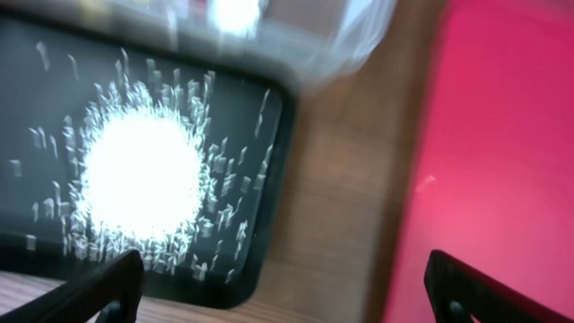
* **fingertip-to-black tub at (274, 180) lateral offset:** left: 1.1 centimeters
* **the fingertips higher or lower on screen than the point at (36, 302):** higher
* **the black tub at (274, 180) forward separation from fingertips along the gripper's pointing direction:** 14.8 centimeters
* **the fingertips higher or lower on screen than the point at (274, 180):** lower
